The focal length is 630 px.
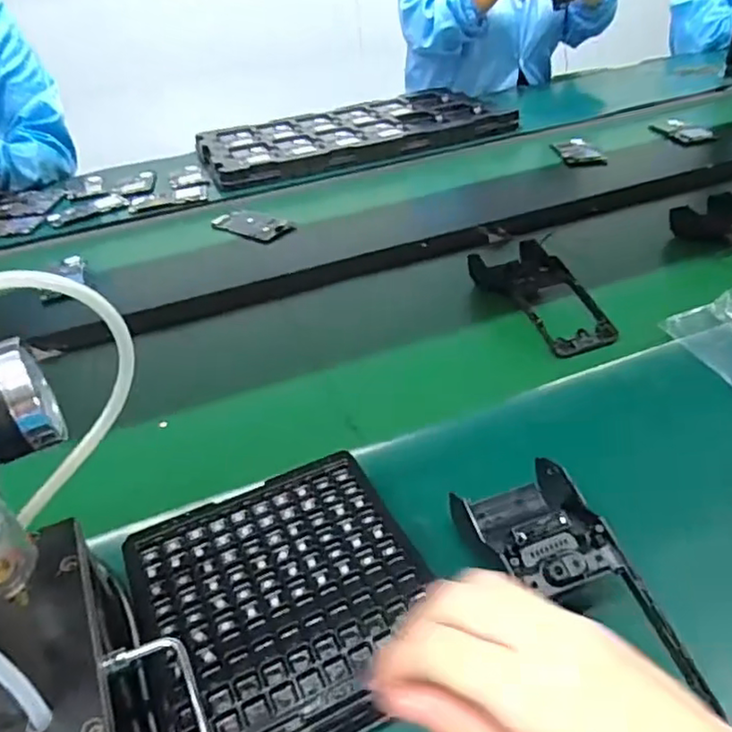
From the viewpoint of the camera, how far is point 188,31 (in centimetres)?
239.5

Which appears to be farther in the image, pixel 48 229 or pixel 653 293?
pixel 48 229

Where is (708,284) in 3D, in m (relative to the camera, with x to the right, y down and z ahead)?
(0.377, -0.090, 0.694)

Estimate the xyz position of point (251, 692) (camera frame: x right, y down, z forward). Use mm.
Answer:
(-59, 168, 325)

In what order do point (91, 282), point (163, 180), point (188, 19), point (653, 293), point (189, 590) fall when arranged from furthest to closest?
point (188, 19), point (163, 180), point (91, 282), point (653, 293), point (189, 590)

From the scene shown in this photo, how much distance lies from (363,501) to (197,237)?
2.069ft

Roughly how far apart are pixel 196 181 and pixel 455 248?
53.5 centimetres

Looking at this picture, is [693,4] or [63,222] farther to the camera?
[693,4]

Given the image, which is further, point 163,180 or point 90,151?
point 90,151

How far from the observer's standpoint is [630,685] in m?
0.22

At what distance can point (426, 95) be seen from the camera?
1.41 metres

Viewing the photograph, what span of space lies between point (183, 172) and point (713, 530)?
103.1cm

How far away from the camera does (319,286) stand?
770 mm

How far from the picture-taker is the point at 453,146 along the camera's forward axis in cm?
117.7

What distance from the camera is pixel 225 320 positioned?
29.61 inches

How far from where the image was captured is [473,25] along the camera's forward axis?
1.38 metres

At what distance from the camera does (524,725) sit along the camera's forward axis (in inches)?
8.69

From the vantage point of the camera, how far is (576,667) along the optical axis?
8.89 inches

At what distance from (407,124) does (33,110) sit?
72.2cm

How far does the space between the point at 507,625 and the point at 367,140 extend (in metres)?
1.06

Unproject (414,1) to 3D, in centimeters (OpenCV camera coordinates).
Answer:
(10.6, -79.2, 137.1)

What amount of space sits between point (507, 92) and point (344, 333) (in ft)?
3.53

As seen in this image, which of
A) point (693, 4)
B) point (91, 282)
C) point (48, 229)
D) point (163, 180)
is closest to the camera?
point (91, 282)
